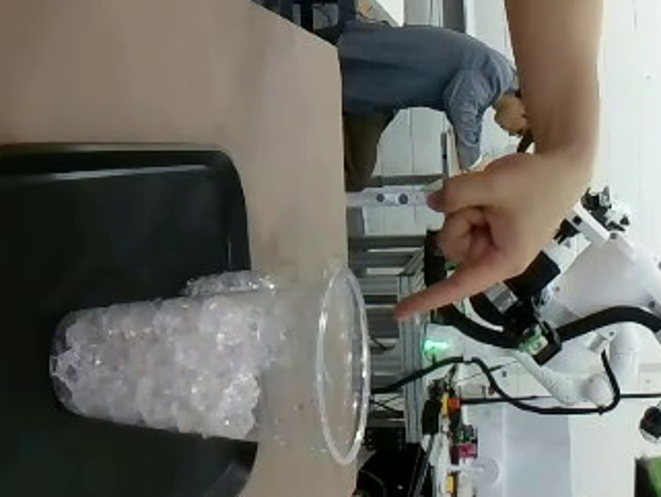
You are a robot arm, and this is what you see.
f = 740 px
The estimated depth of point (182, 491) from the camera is 49.7 cm.
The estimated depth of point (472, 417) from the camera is 278.5 cm.
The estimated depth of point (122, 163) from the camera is 42.4 cm.
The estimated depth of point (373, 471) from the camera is 285.9 cm.
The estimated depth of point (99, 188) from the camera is 40.6 cm.
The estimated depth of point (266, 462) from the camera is 66.3 cm.
